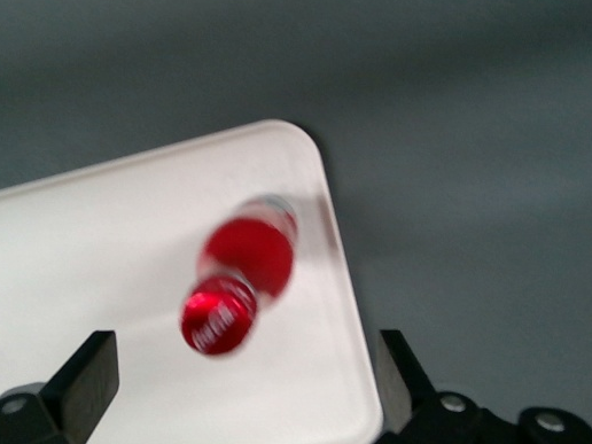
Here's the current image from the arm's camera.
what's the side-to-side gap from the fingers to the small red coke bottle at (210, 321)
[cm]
left by 1.7 centimetres
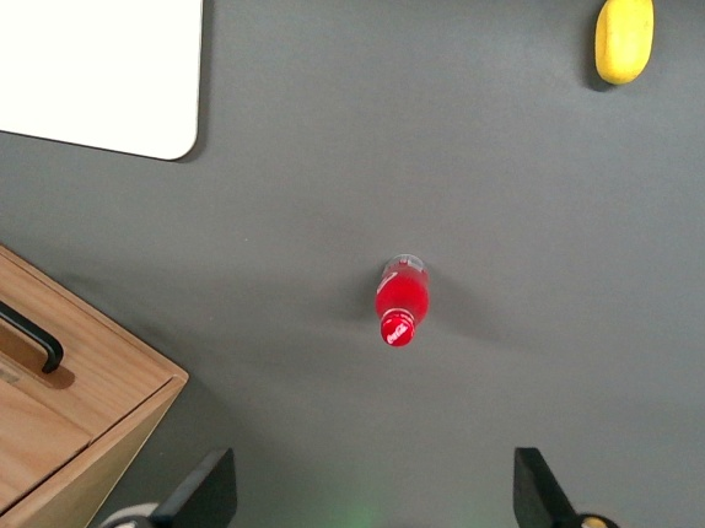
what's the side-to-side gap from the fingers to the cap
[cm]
right by 0.7 centimetres
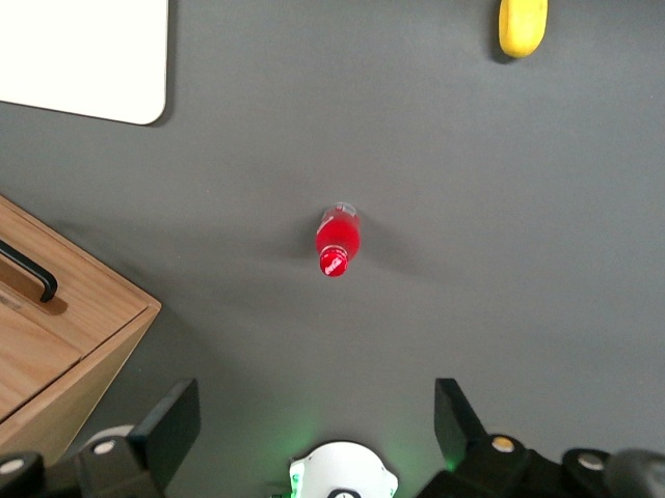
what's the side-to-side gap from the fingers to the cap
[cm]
right by 0.5 centimetres
